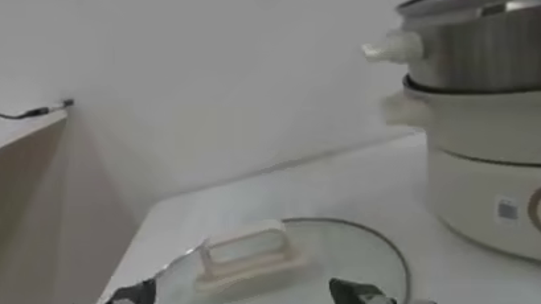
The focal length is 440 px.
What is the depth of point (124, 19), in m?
0.712
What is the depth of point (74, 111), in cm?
77.3
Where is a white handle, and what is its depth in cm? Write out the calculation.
Location: (400, 48)
Edges: (363, 46), (422, 46)
Apparent size = 422 - 363 = 59 px
Real size ~ 5.4 cm
Distance = focal length * real size / apparent size = 440 * 5.4 / 59 = 40.3 cm
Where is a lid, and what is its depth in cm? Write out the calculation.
Location: (339, 249)
Edges: (158, 275), (408, 270)
Apparent size = sqrt((408 - 158)**2 + (275 - 270)**2) = 250 px
Real size ~ 27.6 cm
Distance = focal length * real size / apparent size = 440 * 27.6 / 250 = 48.6 cm
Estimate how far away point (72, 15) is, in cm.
71.9
